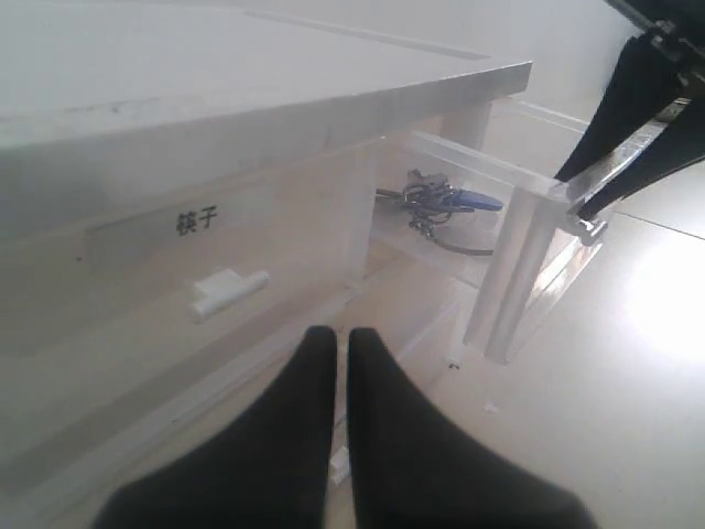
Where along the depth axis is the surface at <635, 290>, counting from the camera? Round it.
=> 0.58 m
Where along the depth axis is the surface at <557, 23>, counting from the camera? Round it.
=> 1.26 m
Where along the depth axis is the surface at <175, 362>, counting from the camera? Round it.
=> 0.22 m
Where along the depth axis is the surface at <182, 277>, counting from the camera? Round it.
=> 0.20 m
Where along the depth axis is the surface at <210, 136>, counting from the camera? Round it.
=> 0.16 m
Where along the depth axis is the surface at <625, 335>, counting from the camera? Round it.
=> 0.50 m
